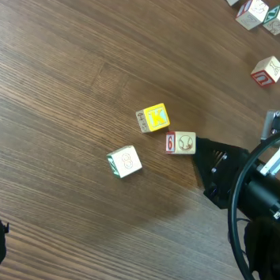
What's the grasp width for the pale cube at (x=126, y=161)? 3.4 cm
Give me the range from the camera to the baseball cube at (x=181, y=142). 33.3 cm
Give me the depth of the pale cube at (x=126, y=161). 30.7 cm
